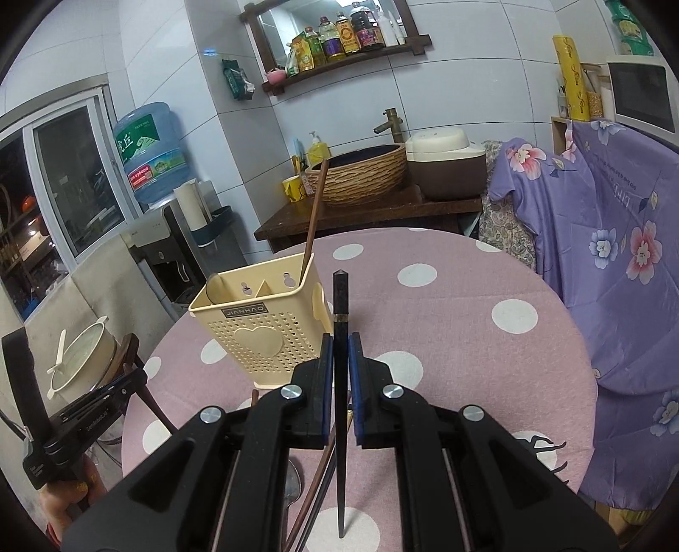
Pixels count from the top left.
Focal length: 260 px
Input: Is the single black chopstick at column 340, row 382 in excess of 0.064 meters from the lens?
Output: yes
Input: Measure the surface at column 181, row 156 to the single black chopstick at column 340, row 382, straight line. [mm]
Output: Approximately 1067 millimeters.
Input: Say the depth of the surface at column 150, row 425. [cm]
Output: Estimated at 29.4 centimeters.
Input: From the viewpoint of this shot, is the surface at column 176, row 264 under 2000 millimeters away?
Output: yes
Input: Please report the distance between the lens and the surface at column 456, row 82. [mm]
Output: The surface at column 456, row 82 sits about 782 millimeters away.
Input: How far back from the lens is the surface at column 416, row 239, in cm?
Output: Looks like 54.8 centimeters.
